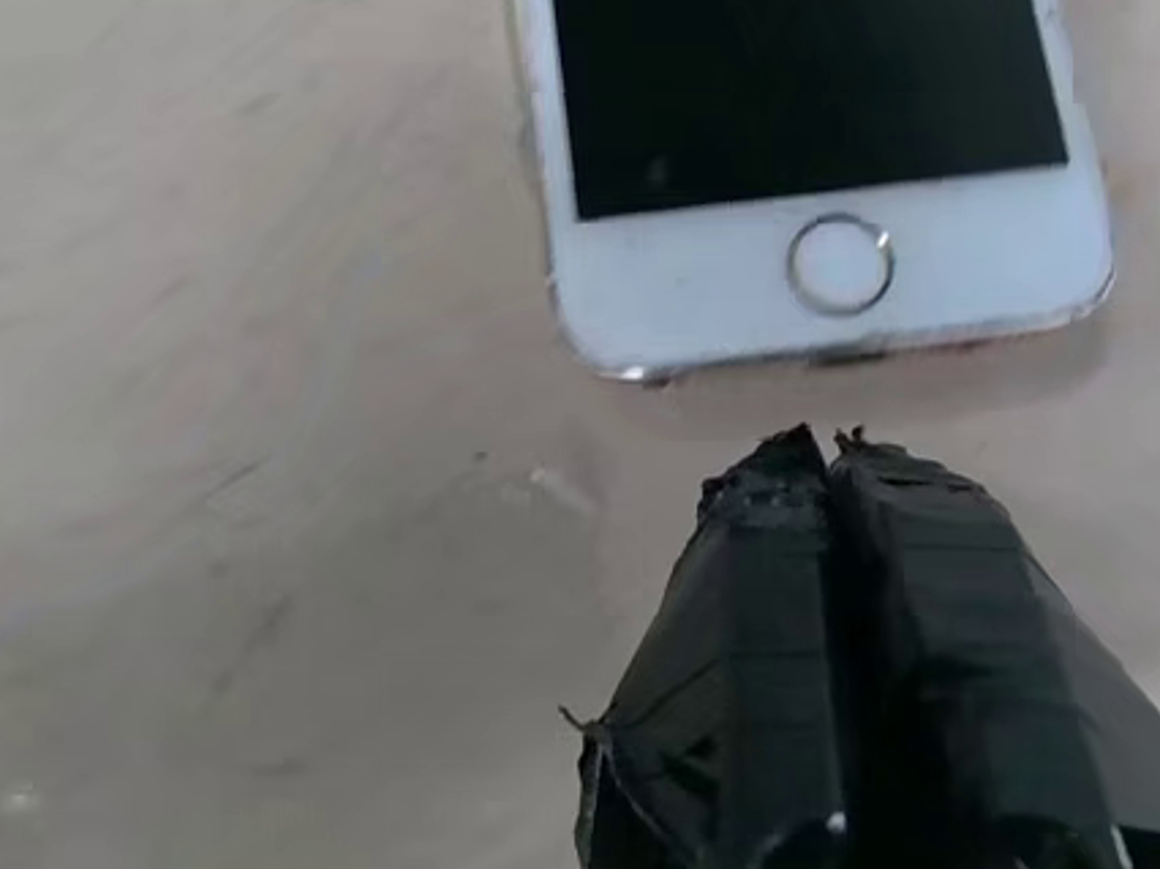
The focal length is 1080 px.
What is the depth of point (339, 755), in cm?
11.2
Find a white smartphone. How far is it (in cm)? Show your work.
Position in the image: (812, 137)
Opposite edges: (524, 68), (1057, 0)
Apparent size = √((1057 − 524)² + (68 − 0)²) = 537 px
Physical size ≈ 6.0 cm
Distance from the camera = focal length × physical size ÷ apparent size = 1080 × 6.0 ÷ 537 = 12.1 cm
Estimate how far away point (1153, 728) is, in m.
0.064
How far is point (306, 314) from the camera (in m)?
0.119
